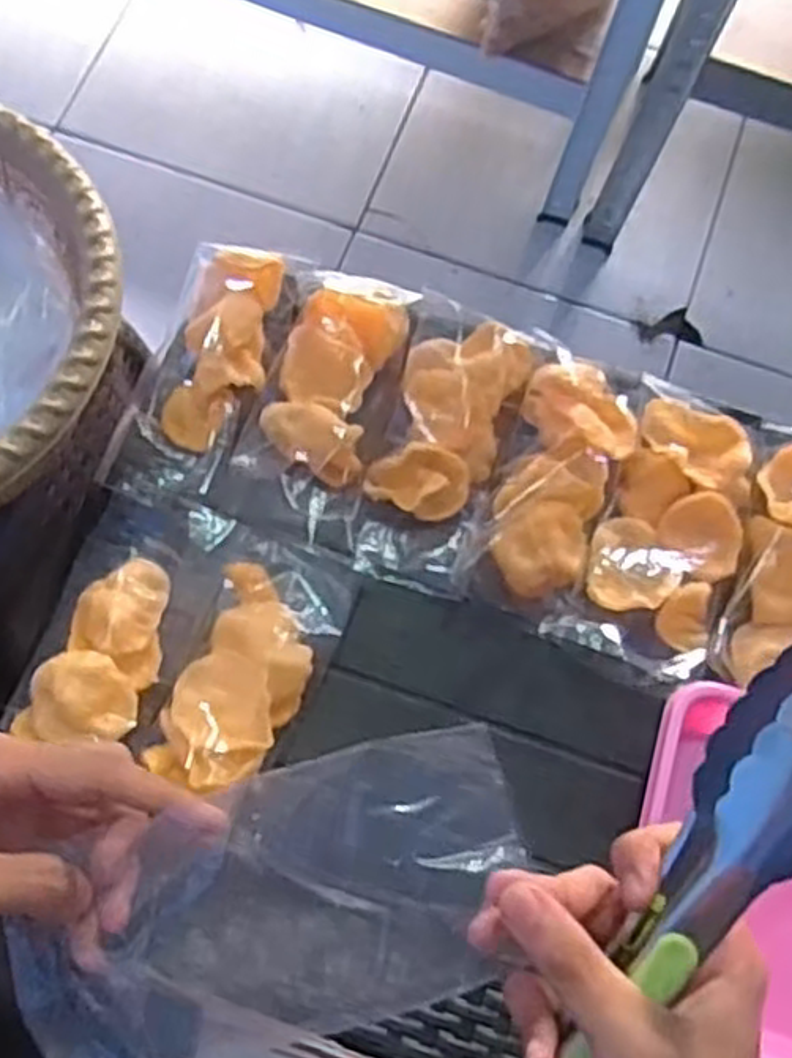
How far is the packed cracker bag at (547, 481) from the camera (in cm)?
65.0
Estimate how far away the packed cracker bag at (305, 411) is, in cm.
66.5
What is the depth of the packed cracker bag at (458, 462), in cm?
65.8
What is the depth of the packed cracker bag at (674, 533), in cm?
64.5
